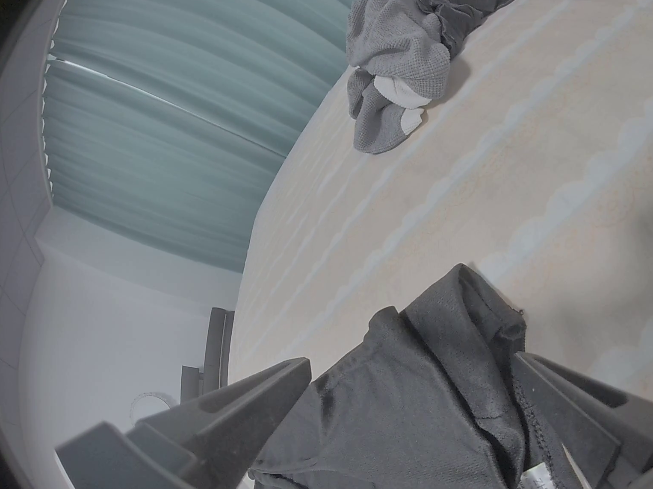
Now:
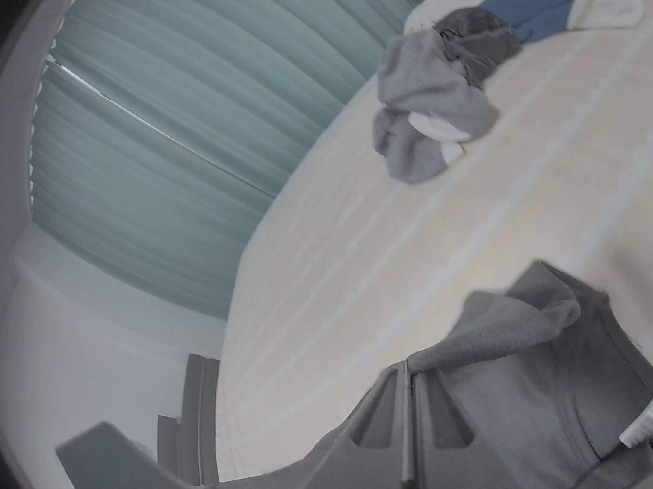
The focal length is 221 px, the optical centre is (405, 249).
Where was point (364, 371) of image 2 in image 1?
[316, 338]
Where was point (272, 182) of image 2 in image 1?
[283, 142]
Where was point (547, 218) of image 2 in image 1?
[482, 206]
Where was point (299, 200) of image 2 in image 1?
[300, 163]
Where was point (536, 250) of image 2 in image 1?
[462, 244]
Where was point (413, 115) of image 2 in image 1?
[377, 78]
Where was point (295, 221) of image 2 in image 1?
[294, 184]
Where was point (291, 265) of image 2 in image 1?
[285, 229]
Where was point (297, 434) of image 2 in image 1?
hidden
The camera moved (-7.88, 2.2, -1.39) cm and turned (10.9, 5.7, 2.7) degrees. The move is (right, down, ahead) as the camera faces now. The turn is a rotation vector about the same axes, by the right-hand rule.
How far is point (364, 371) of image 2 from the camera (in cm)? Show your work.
Match in image 1: (316, 338)
Lens distortion: too large to triangulate
Depth by eye ~ 22.0 cm
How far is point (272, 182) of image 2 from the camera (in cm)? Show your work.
Match in image 1: (283, 142)
Lens distortion: too large to triangulate
Depth by eye ~ 133.1 cm
